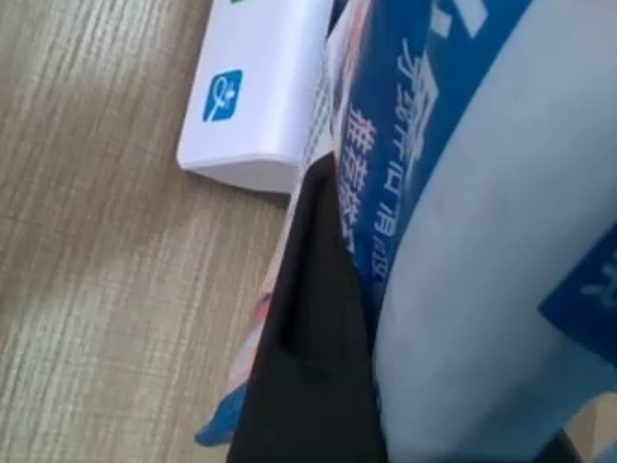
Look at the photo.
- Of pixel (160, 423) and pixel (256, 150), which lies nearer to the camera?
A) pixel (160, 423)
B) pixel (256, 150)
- B)
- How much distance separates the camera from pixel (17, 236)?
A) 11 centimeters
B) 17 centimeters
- B)
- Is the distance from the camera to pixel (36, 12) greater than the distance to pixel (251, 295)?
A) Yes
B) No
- B)
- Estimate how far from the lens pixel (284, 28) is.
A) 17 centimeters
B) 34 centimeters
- A)
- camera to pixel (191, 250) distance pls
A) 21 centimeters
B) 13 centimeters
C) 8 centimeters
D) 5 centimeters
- A)
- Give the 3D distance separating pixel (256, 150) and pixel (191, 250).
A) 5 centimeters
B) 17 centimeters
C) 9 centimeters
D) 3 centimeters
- A)
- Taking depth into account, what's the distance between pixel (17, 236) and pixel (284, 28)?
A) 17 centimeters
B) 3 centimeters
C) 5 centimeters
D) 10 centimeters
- D)
